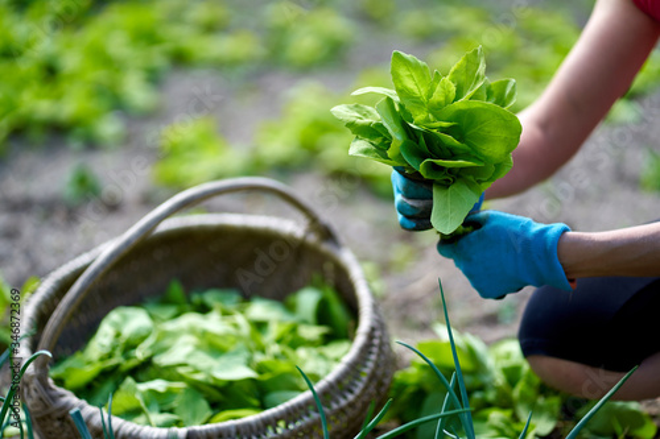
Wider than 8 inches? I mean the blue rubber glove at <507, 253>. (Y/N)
N
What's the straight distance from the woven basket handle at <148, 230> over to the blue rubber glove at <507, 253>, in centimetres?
41.3 centimetres
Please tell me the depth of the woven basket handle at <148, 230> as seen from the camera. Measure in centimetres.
114.2 centimetres
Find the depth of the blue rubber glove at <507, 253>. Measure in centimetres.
105.1 centimetres
